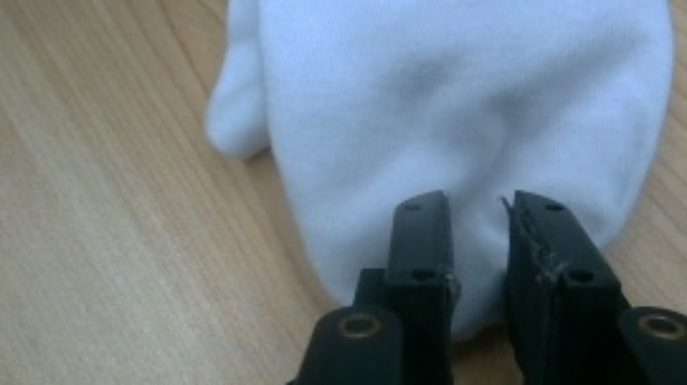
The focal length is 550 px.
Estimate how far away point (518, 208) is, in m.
0.091
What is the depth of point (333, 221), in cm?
9.5
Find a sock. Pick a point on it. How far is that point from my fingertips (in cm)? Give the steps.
Where the fingertips would meet: at (465, 259), depth ~ 11.2 cm
Sock: at (452, 49), depth ~ 9.7 cm
Ahead = object depth - fingertip depth = 9.7 - 11.2 = -1.5 cm
Right of the fingertips ~ -0.4 cm
Down from the fingertips ~ -3.8 cm
Total distance = sqrt(ahead**2 + right**2 + down**2) = sqrt((-1.5)**2 + (-0.4)**2 + (-3.8)**2) = 4.1 cm
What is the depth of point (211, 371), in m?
0.108
